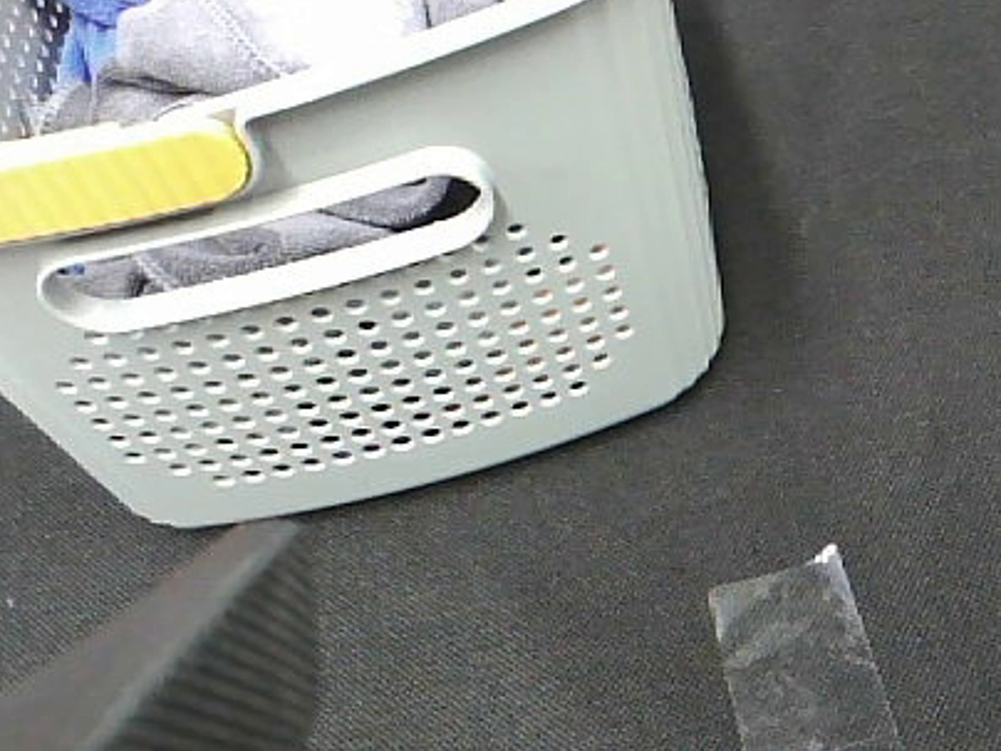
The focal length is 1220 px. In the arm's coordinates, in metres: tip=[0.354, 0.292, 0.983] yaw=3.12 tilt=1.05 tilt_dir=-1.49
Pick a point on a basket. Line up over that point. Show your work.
Basket: pixel (499, 316)
Where the gripper would land: below the picture
Error right in the picture ≈ -0.078 m
Error up in the picture ≈ 0.177 m
Picture right, in the arm's axes = (cos(yaw), sin(yaw)) = (cos(3.12), sin(3.12)) = (-1.000, 0.022)
Picture up, in the arm's axes = (-sin(yaw), cos(yaw)) = (-0.022, -1.000)
Move = error right × picture right + error up × picture up = -0.078 × (-1.000, 0.022) + 0.177 × (-0.022, -1.000) = (0.074, -0.179) m
New position = tip + move = (0.354, 0.292) + (0.074, -0.179) = (0.428, 0.113) m
Distance to move = √(0.074² + (-0.179)²) = 0.194 m
Lined up before the move (within 0.02 m)? 0.194 ≥ 0.02, so no
